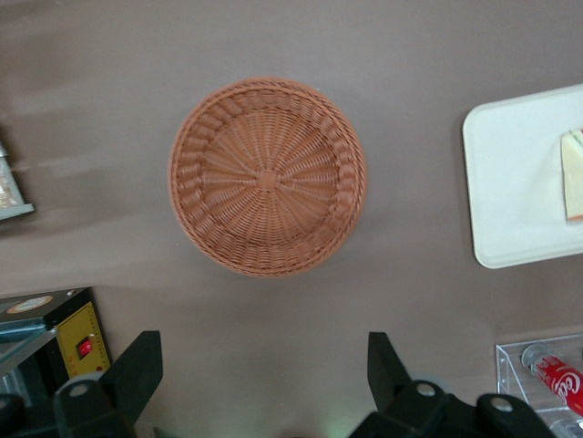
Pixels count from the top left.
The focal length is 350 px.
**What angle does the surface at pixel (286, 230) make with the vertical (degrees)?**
88

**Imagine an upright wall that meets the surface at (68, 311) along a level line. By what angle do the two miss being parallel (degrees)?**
1

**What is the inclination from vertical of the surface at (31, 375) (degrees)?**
57

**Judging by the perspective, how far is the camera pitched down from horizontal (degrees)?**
79

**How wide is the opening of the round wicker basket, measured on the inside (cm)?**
27.4

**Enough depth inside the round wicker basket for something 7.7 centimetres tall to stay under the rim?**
no

